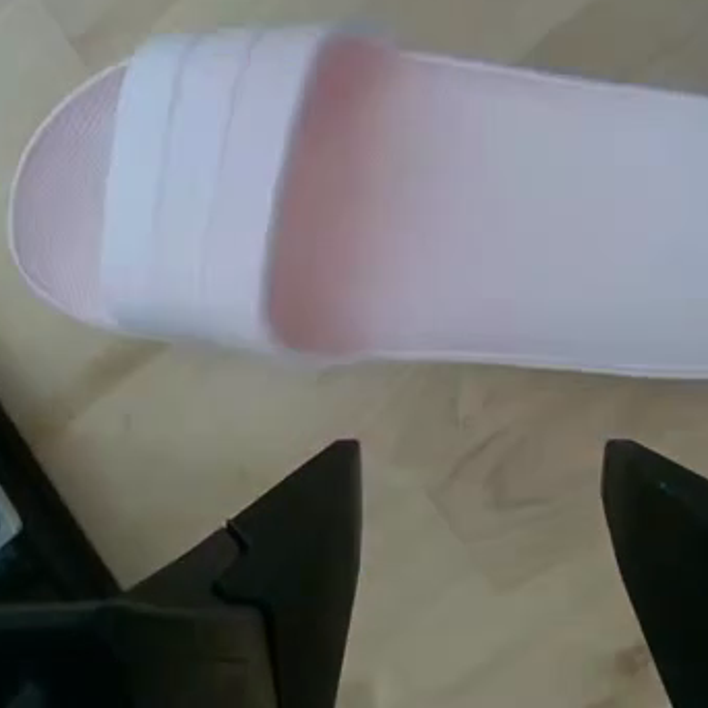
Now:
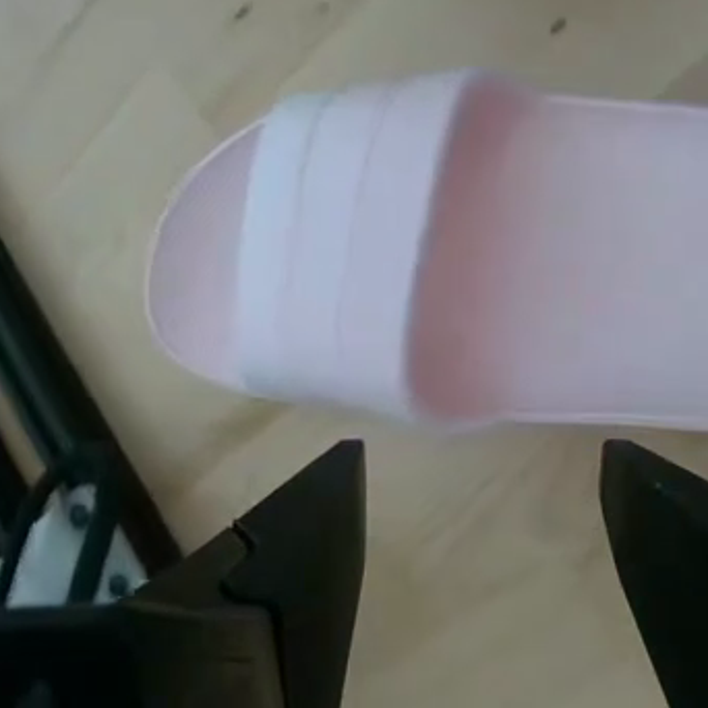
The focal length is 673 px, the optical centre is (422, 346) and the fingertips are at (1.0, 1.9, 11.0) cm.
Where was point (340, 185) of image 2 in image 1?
[205, 128]
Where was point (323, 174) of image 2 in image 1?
[189, 117]
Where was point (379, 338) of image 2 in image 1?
[244, 278]
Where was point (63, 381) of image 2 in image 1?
out of view
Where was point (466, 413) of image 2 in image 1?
[333, 351]
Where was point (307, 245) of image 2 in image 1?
[174, 186]
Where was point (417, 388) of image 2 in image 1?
[280, 325]
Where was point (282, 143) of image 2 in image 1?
[148, 84]
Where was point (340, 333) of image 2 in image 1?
[208, 274]
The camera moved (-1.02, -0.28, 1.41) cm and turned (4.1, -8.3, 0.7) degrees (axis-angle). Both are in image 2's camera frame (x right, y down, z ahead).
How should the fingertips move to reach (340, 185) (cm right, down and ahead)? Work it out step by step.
Match in image 1: (205, 128)
Lens distortion: small
Without the rotation = (205, 128) rotated by (-4.1, 8.3, -0.7) degrees = (310, 189)
Parallax in x = 310 − 340 = -30 px
Pixels from centre = 310 − 422 = -112 px
Depth = (focal length × move right − pixels from centre × move ahead) ÷ parallax = (673 × (-1.02) − (-112) × 1.41) ÷ (-30) = (-686.46 − (-157.92)) ÷ (-30) = -528.54 ÷ (-30) = 17.6 cm
Right of the camera = (x − centre x) × depth ÷ focal length = (340 − 422) × 17.6 ÷ 673 = -2.1 cm
Down from the camera = (y − centre y) × depth ÷ focal length = (185 − 346) × 17.6 ÷ 673 = -4.2 cm
From the fingertips = (right, down, depth) − fingertips = (-2.1, -4.2, 17.6) − (1.0, 1.9, 11.0) = (-3.1, -6.1, 6.6) cm
Would closing now pinch that exact spot? no
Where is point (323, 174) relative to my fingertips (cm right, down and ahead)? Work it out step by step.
Match in image 1: (189, 117)
Lens distortion: small, but the point shifts too little to triangulate reliably
Depth ≈ 17.2 cm
Right of the camera = (x − centre x) × depth ÷ focal length = (323 − 422) × 17.2 ÷ 673 = -2.5 cm
Down from the camera = (y − centre y) × depth ÷ focal length = (174 − 346) × 17.2 ÷ 673 = -4.4 cm
From the fingertips = (right, down, depth) − fingertips = (-2.5, -4.4, 17.2) − (1.0, 1.9, 11.0) = (-3.5, -6.3, 6.2) cm
Would closing now pinch that exact spot? no
